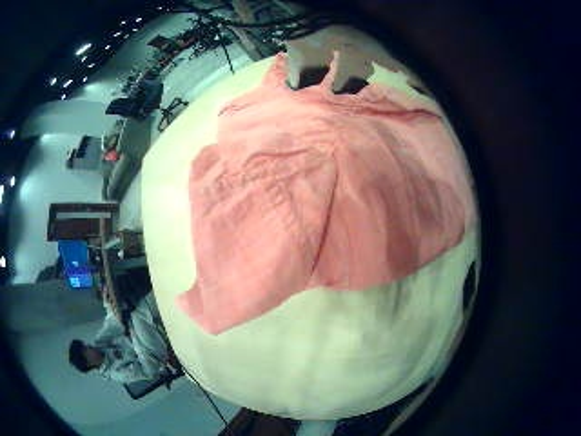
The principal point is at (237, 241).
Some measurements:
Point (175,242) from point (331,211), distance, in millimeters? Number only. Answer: 252
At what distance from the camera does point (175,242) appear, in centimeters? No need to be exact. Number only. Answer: 25
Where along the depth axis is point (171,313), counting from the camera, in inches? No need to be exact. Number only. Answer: 11
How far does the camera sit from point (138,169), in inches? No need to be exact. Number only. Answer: 87
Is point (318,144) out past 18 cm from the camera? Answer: No.
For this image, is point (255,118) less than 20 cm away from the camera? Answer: Yes.
